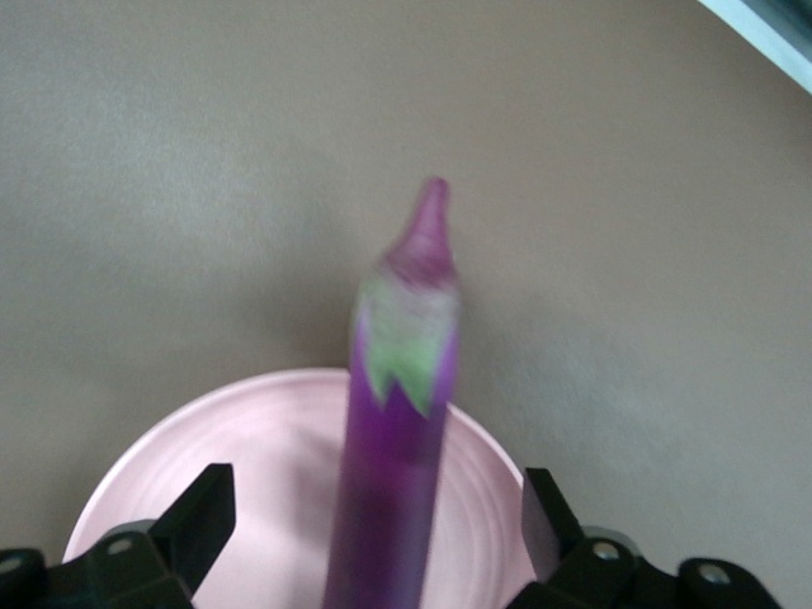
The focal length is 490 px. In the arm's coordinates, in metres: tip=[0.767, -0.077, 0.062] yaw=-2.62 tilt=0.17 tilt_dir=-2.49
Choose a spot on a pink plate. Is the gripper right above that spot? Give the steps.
Pink plate: at (274, 425)
Where the gripper would land: (378, 491)
Offset right in the image ≈ -0.038 m
Offset up in the image ≈ 0.012 m
Image right, in the arm's axes = (cos(yaw), sin(yaw)) = (cos(-2.62), sin(-2.62)) = (-0.867, -0.498)
Image up, in the arm's axes = (-sin(yaw), cos(yaw)) = (0.498, -0.867)
Move = offset right · image right + offset up · image up = -0.038 · (-0.867, -0.498) + 0.012 · (0.498, -0.867) = (0.039, 0.009) m
New position = tip + move = (0.767, -0.077) + (0.039, 0.009) = (0.806, -0.068) m
Length of the move = √(0.039² + 0.009²) = 0.040 m
Lined up (within 0.02 m)? 0.040 ≥ 0.02, so no
